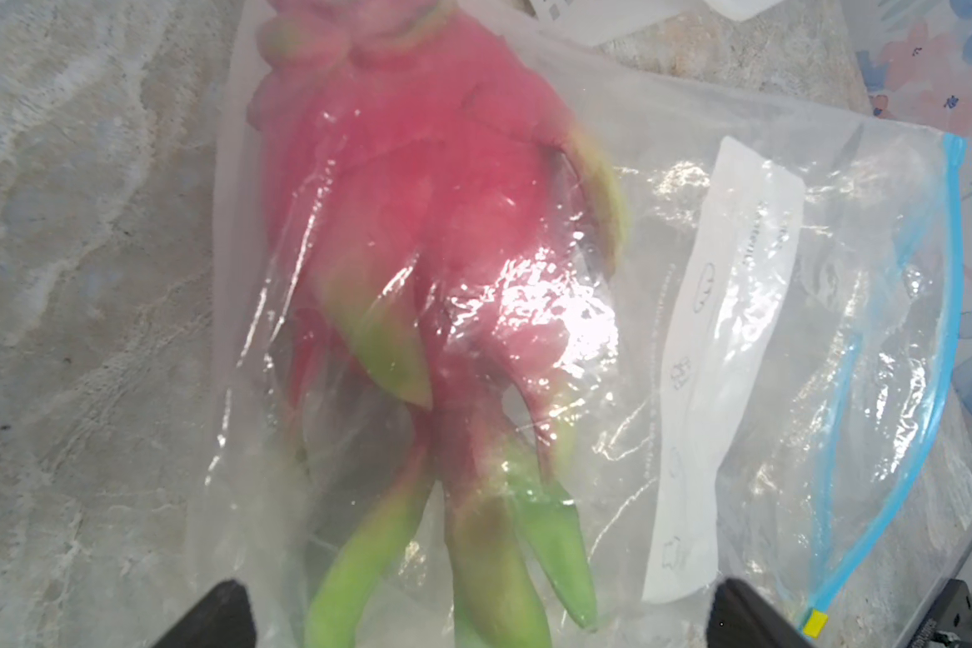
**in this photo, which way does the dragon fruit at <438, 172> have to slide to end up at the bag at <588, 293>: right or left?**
right

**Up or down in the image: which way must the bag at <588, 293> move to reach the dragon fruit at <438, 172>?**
up

